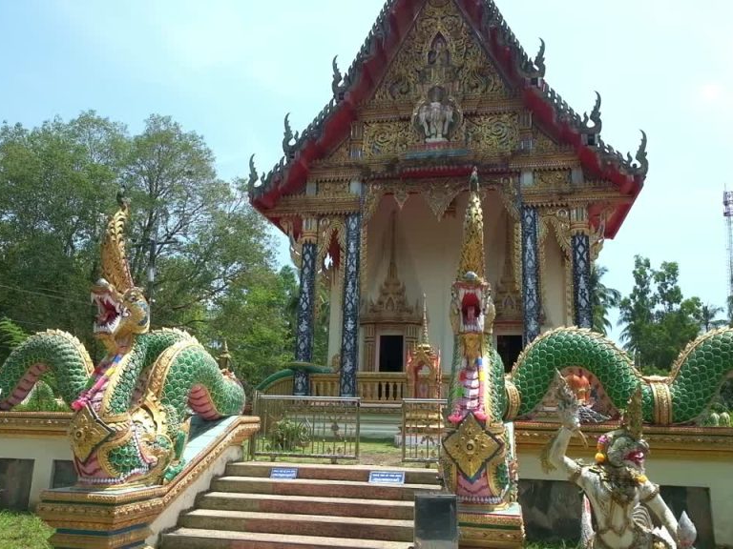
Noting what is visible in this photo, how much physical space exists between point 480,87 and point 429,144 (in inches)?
72.2

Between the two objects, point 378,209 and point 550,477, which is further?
point 378,209

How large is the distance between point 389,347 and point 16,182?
12.8 m

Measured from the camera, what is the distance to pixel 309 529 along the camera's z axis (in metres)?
5.64

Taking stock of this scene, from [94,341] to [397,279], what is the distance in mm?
11158

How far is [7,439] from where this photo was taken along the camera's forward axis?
8.01 meters

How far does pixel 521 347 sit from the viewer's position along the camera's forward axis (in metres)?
15.3

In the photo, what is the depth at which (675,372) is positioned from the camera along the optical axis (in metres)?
6.52

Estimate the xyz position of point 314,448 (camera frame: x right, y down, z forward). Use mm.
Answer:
(-591, 1987, 7399)

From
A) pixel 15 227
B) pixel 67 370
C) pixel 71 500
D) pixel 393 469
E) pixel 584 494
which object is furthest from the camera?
pixel 15 227

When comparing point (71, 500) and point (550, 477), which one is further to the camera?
point (550, 477)

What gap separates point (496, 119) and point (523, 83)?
0.95 metres

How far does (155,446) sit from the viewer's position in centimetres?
552

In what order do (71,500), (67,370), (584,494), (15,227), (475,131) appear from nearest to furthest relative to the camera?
(584,494)
(71,500)
(67,370)
(475,131)
(15,227)

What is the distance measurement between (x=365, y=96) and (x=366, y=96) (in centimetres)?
5

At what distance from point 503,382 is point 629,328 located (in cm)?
3492

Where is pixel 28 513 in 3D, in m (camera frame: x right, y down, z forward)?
(-3.97, 2.80, 7.65)

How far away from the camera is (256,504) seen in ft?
19.9

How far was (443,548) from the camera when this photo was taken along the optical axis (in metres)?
4.27

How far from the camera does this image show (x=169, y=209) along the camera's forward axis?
921 inches

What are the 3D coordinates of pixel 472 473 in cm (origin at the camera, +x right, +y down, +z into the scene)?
(80, 150, 487)

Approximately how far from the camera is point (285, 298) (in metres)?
28.8
